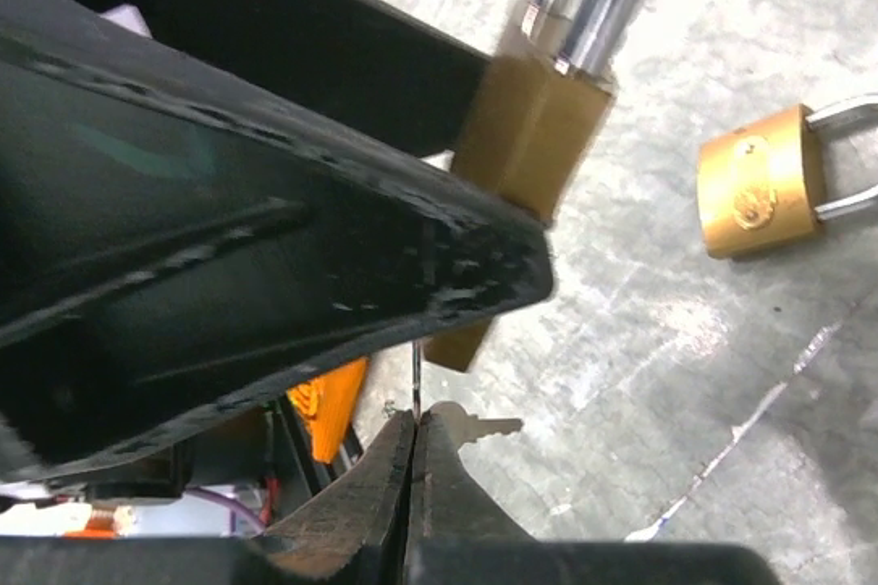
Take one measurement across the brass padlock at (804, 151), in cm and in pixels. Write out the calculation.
Actual size ≈ 3.3 cm
Edge pixels: (788, 111), (832, 218)
Apparent size = √((832 - 788)² + (218 - 111)²) = 116 px
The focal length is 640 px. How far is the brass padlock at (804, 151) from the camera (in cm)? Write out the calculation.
Depth = focal length · actual size / apparent size = 640 · 3.3 / 116 = 18.2 cm
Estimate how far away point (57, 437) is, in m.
0.091
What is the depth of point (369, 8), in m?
0.134
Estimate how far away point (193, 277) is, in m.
0.089
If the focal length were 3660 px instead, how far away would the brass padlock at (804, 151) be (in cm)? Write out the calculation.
Depth = focal length · actual size / apparent size = 3660 · 3.3 / 116 = 104.1 cm
